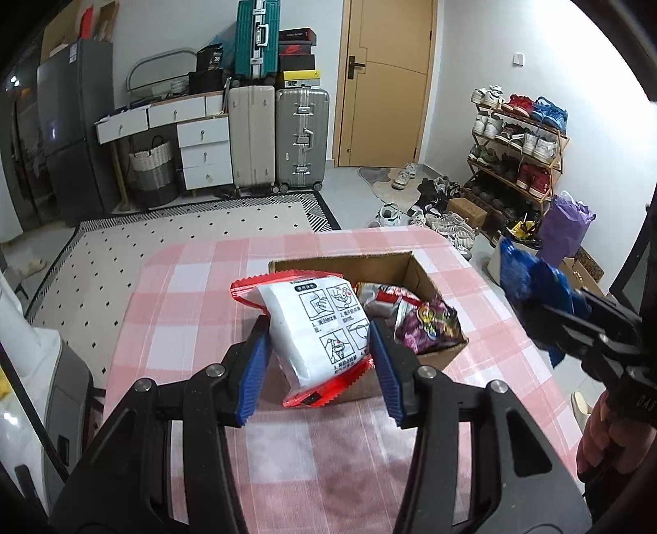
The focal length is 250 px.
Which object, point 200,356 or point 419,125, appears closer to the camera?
point 200,356

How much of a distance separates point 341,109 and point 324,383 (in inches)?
124.23

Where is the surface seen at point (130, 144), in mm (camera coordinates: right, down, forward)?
(-1659, -983, 1556)

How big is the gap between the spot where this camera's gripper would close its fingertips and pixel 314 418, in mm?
260

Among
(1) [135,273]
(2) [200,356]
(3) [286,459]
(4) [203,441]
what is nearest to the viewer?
(4) [203,441]

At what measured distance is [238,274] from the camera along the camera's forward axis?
1.747 ft

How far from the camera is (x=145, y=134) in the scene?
5.381ft

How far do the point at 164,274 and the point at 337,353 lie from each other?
547 millimetres

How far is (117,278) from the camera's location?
4.032 feet

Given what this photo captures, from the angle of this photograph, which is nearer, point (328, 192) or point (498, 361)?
point (498, 361)

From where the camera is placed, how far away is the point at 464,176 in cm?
253.1

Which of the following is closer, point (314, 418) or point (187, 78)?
point (314, 418)

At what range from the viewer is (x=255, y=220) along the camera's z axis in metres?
1.882

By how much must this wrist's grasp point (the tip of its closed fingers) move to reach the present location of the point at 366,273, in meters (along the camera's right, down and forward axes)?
(0.075, -0.008, 0.295)

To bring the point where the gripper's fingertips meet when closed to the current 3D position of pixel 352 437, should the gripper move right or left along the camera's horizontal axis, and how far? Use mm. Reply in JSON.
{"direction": "right", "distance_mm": 41}

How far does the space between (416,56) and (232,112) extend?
2465 millimetres

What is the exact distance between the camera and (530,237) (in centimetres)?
119.7

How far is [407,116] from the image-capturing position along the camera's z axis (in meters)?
2.898

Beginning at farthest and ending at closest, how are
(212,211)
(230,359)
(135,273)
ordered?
1. (212,211)
2. (135,273)
3. (230,359)

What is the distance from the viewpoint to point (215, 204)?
2.037 metres

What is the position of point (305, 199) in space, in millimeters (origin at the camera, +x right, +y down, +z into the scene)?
(-154, -524, 2210)

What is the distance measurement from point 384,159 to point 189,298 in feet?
10.830

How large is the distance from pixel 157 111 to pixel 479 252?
9.136 feet

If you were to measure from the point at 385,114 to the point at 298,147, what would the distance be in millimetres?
1497

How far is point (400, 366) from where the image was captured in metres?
0.083

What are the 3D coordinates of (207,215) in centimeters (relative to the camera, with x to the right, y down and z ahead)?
(-92.6, -34.1, 188.6)

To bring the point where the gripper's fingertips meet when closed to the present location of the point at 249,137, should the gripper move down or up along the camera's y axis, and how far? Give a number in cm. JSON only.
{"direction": "up", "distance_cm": 106.1}
